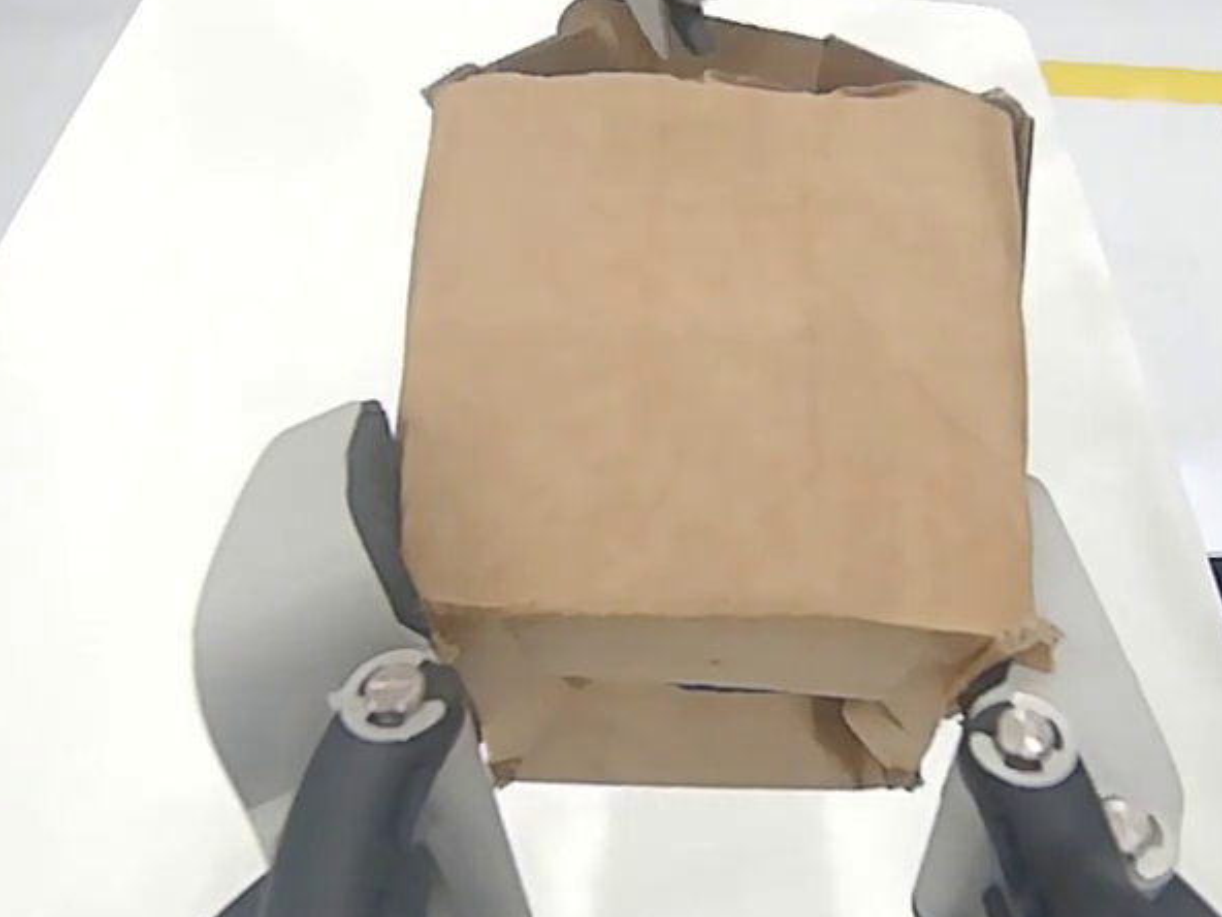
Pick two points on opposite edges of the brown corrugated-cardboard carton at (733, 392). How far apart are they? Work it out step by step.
True size ≈ 7.1 cm
Edges: (403, 392), (1024, 392)
Size in pixels = 1024 − 403 = 621 px
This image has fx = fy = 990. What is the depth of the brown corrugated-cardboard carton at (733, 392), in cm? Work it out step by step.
Depth = focal length × true size / size in pixels = 990 × 7.1 / 621 = 11.3 cm
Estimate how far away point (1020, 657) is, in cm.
10.5
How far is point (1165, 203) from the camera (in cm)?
153.1
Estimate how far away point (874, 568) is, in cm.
10.0
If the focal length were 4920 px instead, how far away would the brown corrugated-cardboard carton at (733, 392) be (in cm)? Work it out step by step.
Depth = focal length × true size / size in pixels = 4920 × 7.1 / 621 = 56.3 cm
